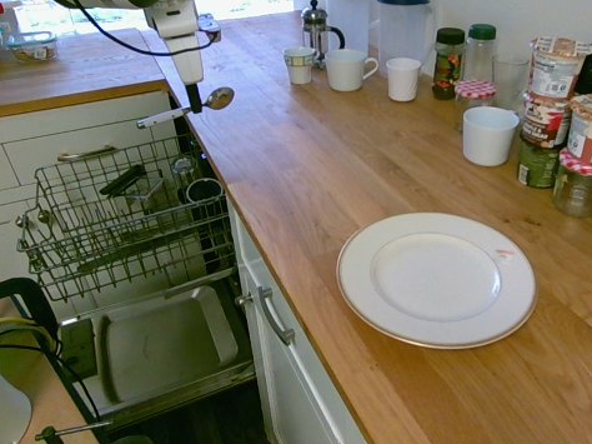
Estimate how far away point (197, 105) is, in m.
0.926
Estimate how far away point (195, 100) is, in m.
0.916
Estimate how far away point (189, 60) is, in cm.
78.6
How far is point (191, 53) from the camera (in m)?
0.783
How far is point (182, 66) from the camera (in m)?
0.787
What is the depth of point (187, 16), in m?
0.776
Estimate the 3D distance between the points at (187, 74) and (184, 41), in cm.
5.2
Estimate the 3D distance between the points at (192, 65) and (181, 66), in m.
0.018
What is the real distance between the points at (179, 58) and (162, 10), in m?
0.082
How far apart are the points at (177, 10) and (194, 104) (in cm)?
18.9
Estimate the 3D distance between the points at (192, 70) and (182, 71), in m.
0.016
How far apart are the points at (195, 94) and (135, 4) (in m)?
0.229
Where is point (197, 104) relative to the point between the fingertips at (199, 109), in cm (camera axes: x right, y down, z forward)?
0.3, -0.7, -1.6
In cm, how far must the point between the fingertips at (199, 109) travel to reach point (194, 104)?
2.0
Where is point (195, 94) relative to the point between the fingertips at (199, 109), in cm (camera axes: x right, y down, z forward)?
0.4, -2.3, -3.3
